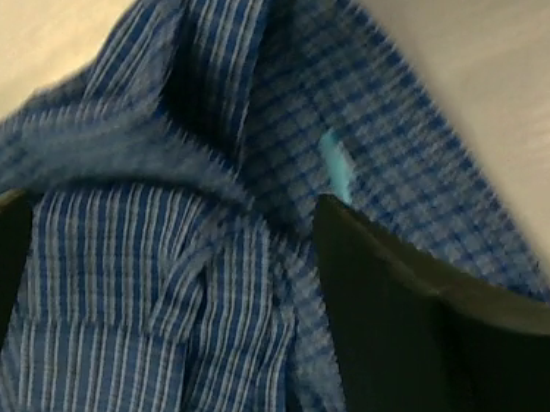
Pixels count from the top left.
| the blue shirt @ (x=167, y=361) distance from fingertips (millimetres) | 106 |
